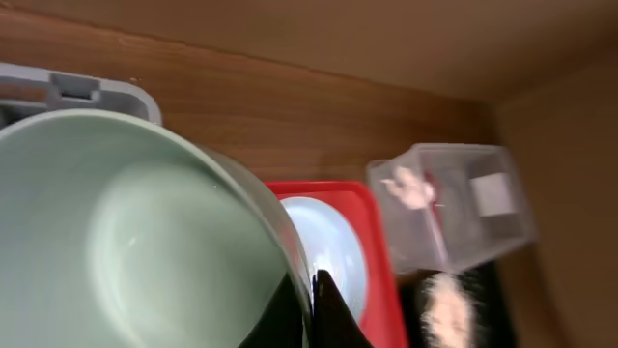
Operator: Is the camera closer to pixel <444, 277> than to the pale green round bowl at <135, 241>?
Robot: No.
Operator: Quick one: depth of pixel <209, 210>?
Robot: The distance between the lens and pixel <209, 210> is 124 mm.
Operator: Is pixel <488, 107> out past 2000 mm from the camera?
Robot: No.
